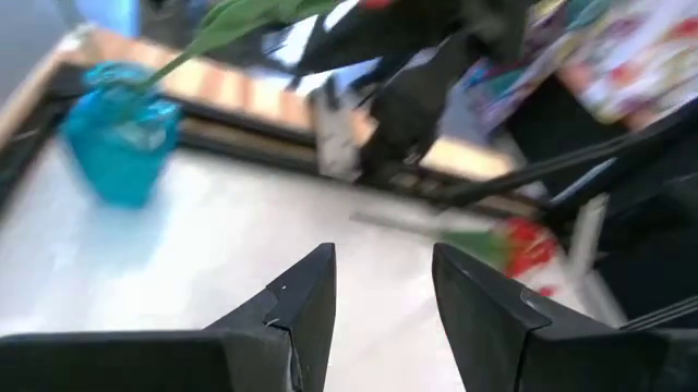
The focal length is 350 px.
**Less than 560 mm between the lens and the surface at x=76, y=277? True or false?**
true

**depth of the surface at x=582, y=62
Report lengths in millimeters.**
2190 mm

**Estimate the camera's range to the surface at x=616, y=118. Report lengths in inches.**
79.4 in

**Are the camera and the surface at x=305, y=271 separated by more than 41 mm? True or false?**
true

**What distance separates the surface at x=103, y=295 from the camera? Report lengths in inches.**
10.7 in

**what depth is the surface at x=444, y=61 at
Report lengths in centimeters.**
39.8 cm

